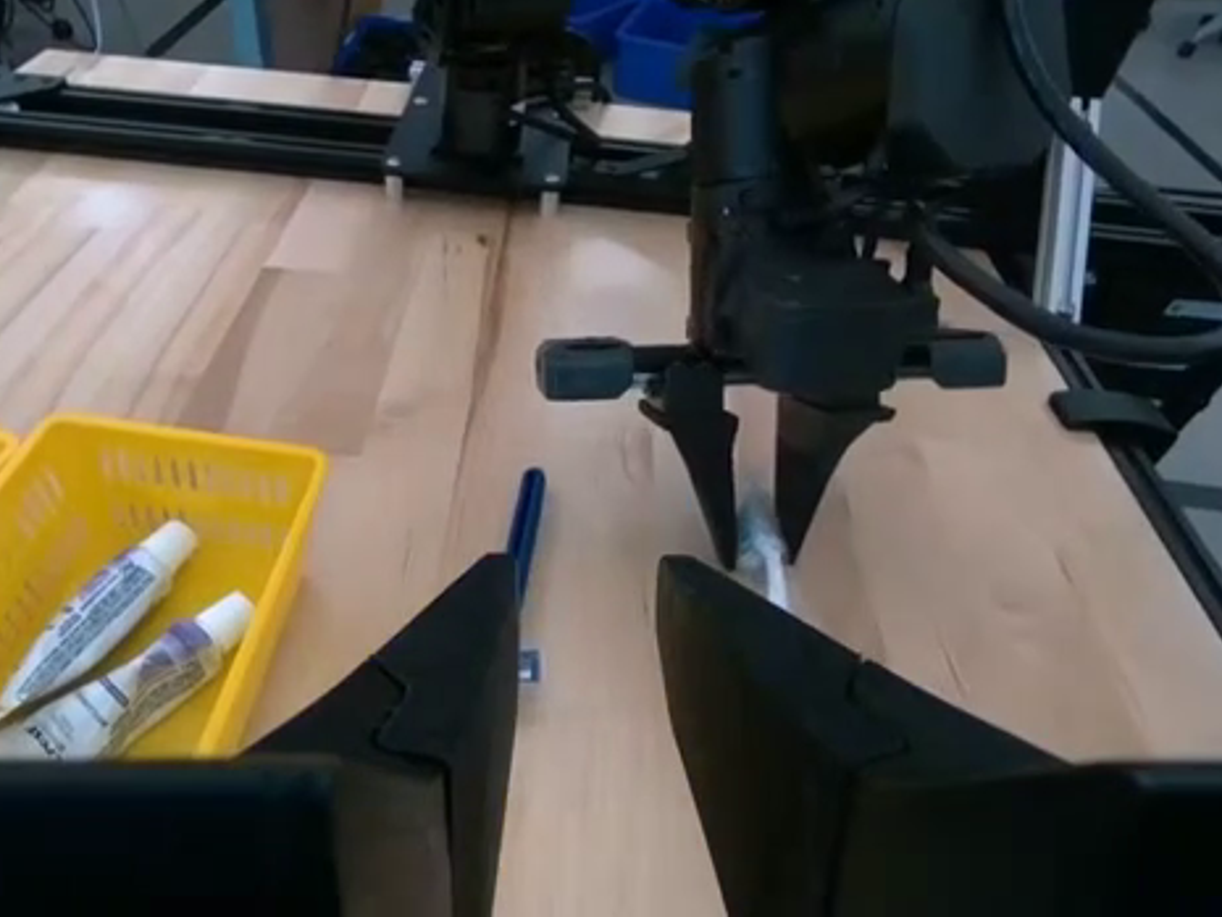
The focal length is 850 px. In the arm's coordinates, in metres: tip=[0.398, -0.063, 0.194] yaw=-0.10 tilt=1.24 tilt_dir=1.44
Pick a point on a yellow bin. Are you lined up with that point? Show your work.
Yellow bin: pixel (101, 479)
Going straight down, the gripper lands: below the image
Error right in the image ≈ -0.162 m
Error up in the image ≈ 0.180 m
Image right, in the arm's axes = (cos(yaw), sin(yaw)) = (cos(-0.10), sin(-0.10)) = (0.995, -0.100)
Image up, in the arm's axes = (-sin(yaw), cos(yaw)) = (0.100, 0.995)
Move = error right × image right + error up × image up = -0.162 × (0.995, -0.100) + 0.180 × (0.100, 0.995) = (-0.143, 0.195) m
Goal = tip + move = (0.398, -0.063) + (-0.143, 0.195) = (0.255, 0.132) m
Length of the move = √((-0.143)² + 0.195²) = 0.242 m
Lined up (within 0.02 m)? 0.242 ≥ 0.02, so no
